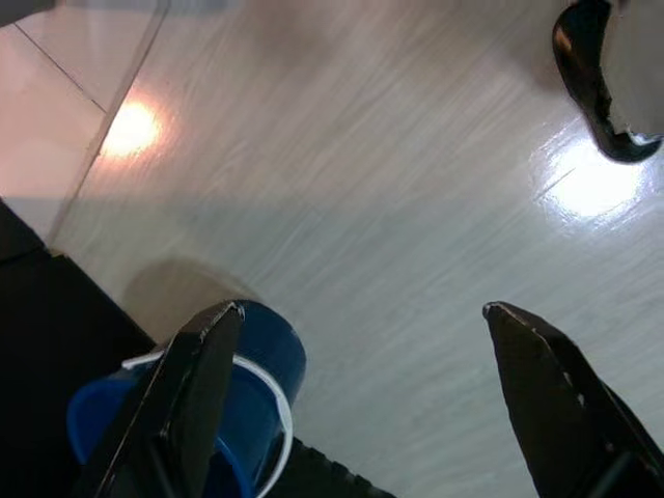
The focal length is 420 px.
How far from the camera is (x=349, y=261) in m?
0.58

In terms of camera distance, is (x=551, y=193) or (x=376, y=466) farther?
(x=376, y=466)

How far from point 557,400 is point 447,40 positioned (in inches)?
18.08

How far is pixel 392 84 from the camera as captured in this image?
1.581 feet

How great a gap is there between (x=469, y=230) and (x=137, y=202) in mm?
493

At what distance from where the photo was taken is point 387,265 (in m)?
0.56

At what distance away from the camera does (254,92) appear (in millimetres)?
530

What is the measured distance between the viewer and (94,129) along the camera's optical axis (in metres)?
0.63

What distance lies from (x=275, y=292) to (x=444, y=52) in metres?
0.39

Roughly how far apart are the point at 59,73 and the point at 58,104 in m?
0.05

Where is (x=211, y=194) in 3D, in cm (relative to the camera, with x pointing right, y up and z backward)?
(-18.0, 7.7, -60.4)

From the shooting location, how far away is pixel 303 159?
0.54m

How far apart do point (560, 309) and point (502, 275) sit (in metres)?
0.08

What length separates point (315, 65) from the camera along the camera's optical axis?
1.630 feet

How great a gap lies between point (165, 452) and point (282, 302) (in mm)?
576

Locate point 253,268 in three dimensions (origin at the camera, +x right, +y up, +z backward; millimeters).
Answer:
(-124, -30, -630)

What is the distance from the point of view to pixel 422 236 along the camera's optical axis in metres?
0.54

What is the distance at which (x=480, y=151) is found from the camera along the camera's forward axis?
0.49 metres

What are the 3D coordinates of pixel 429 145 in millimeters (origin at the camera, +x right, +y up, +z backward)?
(109, 121, -498)
